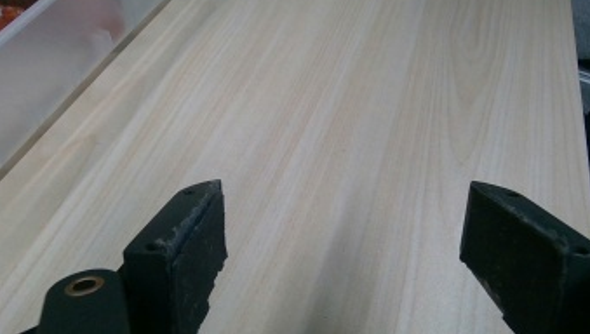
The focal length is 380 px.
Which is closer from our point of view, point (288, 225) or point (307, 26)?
point (288, 225)

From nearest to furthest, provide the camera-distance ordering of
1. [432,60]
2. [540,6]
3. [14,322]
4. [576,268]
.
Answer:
[576,268], [14,322], [432,60], [540,6]

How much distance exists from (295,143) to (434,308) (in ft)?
0.32

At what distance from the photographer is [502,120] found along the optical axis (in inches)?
8.12

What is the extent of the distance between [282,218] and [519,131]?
0.14 meters

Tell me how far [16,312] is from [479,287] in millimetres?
176

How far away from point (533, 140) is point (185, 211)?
0.20m

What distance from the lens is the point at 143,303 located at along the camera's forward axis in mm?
68

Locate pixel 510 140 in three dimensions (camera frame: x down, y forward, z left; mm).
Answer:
(-15, 199, -116)

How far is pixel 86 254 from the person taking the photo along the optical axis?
0.484 ft

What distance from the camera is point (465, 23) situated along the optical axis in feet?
0.83

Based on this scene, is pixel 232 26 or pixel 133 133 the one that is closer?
pixel 133 133

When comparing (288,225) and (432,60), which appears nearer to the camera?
(288,225)

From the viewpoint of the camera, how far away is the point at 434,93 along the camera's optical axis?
0.21m

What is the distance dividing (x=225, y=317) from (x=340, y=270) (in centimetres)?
4.8

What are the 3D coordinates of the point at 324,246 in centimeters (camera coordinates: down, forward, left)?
(3.3, 15.7, -1.2)

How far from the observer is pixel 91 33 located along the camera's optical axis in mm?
179

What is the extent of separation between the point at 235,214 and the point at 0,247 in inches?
3.49

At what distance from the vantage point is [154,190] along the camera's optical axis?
16.5 centimetres

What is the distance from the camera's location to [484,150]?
19.3cm

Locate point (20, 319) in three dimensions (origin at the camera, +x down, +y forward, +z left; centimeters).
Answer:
(5.3, 13.3, 9.6)

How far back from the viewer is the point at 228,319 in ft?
0.45

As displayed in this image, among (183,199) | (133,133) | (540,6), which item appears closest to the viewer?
(183,199)
